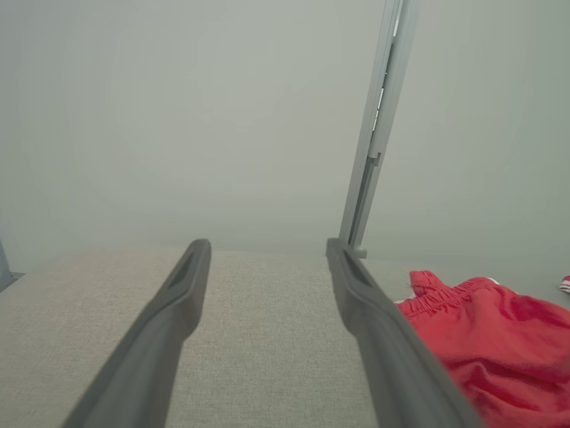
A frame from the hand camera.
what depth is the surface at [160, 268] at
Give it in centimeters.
39.1 centimeters
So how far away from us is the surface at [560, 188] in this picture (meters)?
0.782 meters
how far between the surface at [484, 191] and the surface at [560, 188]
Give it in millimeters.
211 millimeters
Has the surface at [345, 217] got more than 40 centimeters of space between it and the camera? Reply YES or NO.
YES
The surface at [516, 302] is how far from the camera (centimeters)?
24.2 centimeters
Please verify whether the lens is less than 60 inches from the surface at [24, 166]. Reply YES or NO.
YES
